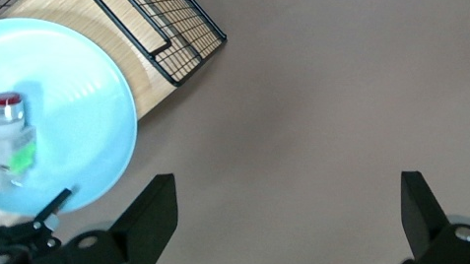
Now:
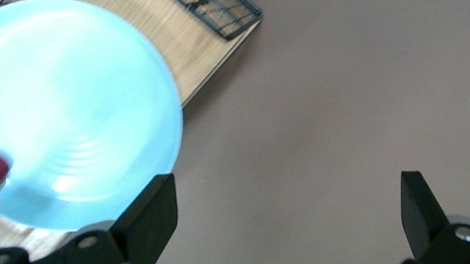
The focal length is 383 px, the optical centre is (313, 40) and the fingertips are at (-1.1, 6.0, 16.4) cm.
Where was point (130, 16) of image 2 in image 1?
[104, 41]
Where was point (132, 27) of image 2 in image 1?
[103, 50]
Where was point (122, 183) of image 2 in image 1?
[79, 180]
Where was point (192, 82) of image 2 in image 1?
[150, 102]
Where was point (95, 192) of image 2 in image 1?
[55, 183]
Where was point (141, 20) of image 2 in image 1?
[113, 45]
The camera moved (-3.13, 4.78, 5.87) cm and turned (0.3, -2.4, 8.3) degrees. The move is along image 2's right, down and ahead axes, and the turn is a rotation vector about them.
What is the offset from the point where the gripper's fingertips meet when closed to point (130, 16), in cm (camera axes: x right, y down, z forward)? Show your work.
Same point in image 1: (104, 41)
Lens distortion: small
Without the rotation = (104, 41) rotated by (-0.3, 2.4, -8.3) degrees = (127, 71)
Parallax in y = 71 - 16 = 55 px
Pixels from centre = 71 - 40 = 31 px
Depth = (focal length * move down - pixels from centre * move ahead) / parallax = (383 * 4.78 - 31 * 5.87) / 55 = (1830.74 - 181.97) / 55 = 1648.77 / 55 = 30.0 cm
Right of the camera ~ -14.5 cm
Down from the camera ~ -1.9 cm
Offset = (right, down, depth) - fingertips = (-14.5, -1.9, 30.0) - (-1.1, 6.0, 16.4) = (-13.4, -7.9, 13.6) cm
Is that point where the fingertips would close? no
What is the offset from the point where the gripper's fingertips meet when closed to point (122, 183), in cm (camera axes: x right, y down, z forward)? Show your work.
Same point in image 1: (79, 180)
Lens distortion: small
Without the rotation = (79, 180) rotated by (-0.3, 2.4, -8.3) degrees = (122, 210)
Parallax in y = 210 - 183 = 27 px
Pixels from centre = 210 - 40 = 170 px
Depth = (focal length * move down - pixels from centre * move ahead) / parallax = (383 * 4.78 - 170 * 5.87) / 27 = (1830.74 - 997.9) / 27 = 832.84 / 27 = 30.8 cm
Right of the camera ~ -15.6 cm
Down from the camera ~ 11.7 cm
Offset = (right, down, depth) - fingertips = (-15.6, 11.7, 30.8) - (-1.1, 6.0, 16.4) = (-14.5, 5.7, 14.4) cm
Is that point where the fingertips would close? no
